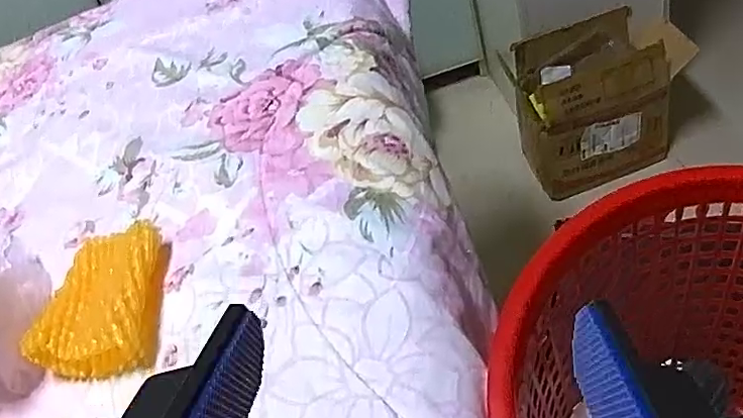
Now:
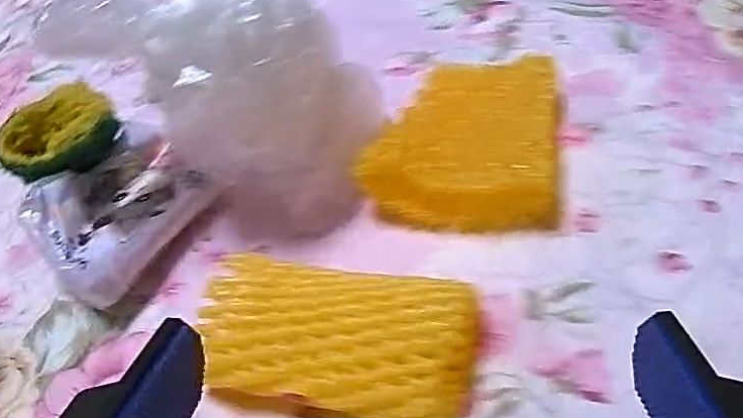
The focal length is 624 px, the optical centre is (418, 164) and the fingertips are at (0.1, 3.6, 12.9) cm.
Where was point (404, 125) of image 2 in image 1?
[51, 308]
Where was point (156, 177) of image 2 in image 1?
out of view
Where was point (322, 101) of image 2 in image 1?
out of view
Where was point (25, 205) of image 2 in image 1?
out of view
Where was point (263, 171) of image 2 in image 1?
out of view
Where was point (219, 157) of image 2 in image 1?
out of view
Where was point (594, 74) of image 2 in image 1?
[196, 216]
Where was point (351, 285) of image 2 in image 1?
out of view
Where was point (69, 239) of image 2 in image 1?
out of view
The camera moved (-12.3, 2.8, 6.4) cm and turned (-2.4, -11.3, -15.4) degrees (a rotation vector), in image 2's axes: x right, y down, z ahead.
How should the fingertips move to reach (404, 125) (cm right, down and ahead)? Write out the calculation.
Same point in image 1: (51, 308)
Lens distortion: too large to triangulate
Estimated depth: about 21.5 cm
Right of the camera = (x - centre x) * depth / focal length = (404 - 418) * 21.5 / 624 = -0.5 cm
Down from the camera = (y - centre y) * depth / focal length = (125 - 164) * 21.5 / 624 = -1.3 cm
From the fingertips = (right, down, depth) - fingertips = (-0.5, -1.3, 21.5) - (0.1, 3.6, 12.9) = (-0.6, -4.9, 8.6) cm
Between the fingers? no
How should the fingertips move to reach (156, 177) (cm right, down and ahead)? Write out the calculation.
Same point in image 1: out of view, so can't triangulate
Estimated depth: about 21.6 cm
Right of the camera: about -9.7 cm
Down from the camera: about 0.5 cm
From the fingertips = (right, down, depth) - fingertips = (-9.7, 0.5, 21.6) - (0.1, 3.6, 12.9) = (-9.8, -3.1, 8.7) cm
Between the fingers? no
